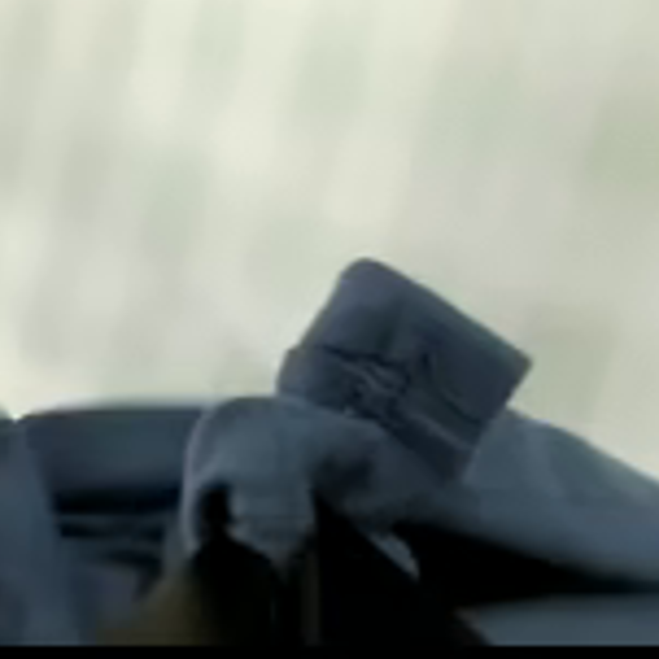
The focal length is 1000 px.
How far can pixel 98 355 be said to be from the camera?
1.855 ft

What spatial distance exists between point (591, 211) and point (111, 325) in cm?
28.1

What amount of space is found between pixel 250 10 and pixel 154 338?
17.8 cm

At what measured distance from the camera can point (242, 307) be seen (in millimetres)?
507

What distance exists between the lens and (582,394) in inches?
15.96

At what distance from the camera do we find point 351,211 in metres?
0.463

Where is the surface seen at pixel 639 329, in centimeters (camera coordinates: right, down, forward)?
(11.9, 0.0, 39.2)

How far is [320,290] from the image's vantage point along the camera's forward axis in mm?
474

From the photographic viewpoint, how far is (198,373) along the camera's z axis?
0.522 m

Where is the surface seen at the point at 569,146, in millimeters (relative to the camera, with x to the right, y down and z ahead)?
(95, -73, 403)

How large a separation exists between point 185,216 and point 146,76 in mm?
80

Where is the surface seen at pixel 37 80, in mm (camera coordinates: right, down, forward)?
(-172, -147, 581)

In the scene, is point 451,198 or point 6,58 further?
point 6,58

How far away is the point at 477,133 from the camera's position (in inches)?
16.76

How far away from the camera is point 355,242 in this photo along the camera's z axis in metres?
0.463

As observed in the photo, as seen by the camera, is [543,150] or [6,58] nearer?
[543,150]

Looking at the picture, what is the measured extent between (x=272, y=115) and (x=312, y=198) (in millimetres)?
47

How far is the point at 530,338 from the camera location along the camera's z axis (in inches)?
16.45

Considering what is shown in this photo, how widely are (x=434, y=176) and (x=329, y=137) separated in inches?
2.30

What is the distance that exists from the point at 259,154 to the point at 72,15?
16.2 cm
